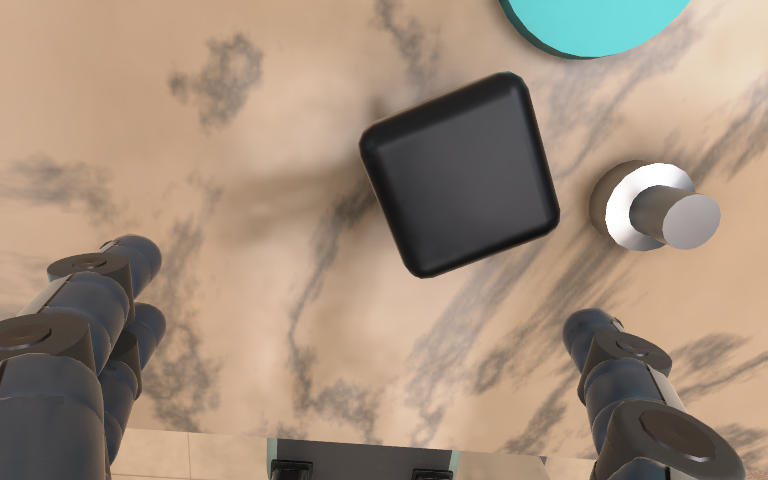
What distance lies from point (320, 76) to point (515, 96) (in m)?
0.08

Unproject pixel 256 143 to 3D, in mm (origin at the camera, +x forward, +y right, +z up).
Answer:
(157, -51, 39)

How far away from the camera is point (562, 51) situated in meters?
0.14

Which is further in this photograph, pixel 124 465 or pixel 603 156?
pixel 124 465

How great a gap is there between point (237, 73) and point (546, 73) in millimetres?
119

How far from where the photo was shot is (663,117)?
0.16 m

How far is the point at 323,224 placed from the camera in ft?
0.55

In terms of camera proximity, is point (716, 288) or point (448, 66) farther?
point (716, 288)

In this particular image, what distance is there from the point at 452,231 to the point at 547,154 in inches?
2.97

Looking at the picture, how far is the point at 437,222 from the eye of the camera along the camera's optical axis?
112 mm

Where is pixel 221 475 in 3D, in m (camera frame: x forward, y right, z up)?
(1.299, -0.541, -0.784)

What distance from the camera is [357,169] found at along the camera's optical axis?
16.1 cm

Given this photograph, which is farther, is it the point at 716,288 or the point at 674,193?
the point at 716,288

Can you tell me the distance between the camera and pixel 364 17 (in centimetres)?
14.4

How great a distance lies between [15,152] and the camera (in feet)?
0.51

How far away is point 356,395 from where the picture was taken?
195mm

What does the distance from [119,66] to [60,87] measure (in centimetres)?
2.5

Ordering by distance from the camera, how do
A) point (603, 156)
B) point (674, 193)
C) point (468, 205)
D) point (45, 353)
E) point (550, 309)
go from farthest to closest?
point (550, 309) → point (603, 156) → point (674, 193) → point (468, 205) → point (45, 353)

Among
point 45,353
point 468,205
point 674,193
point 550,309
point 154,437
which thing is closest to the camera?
point 45,353

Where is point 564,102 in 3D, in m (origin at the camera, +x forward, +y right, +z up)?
(0.155, 0.072, 0.055)

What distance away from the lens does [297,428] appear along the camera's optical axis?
0.657 ft

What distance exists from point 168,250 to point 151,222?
0.045 ft

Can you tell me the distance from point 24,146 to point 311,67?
0.12 m
